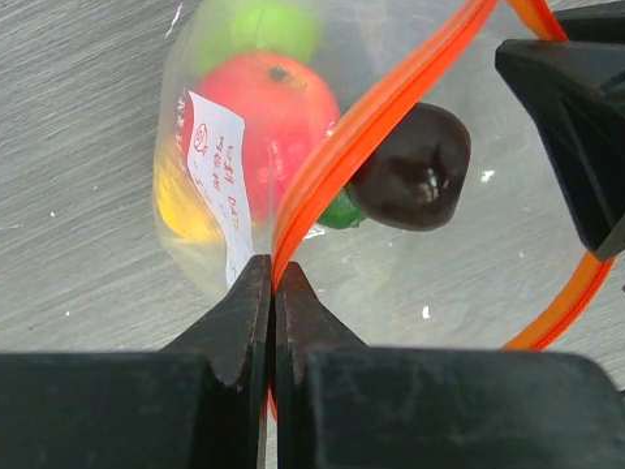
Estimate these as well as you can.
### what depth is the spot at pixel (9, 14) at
32.0 cm

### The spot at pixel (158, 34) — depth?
33.0 cm

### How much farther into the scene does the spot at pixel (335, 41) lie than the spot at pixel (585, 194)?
16.5 cm

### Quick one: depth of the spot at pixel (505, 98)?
35.5 cm

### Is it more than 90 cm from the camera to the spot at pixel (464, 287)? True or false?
false

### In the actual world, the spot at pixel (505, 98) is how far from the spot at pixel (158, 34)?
24.0 cm

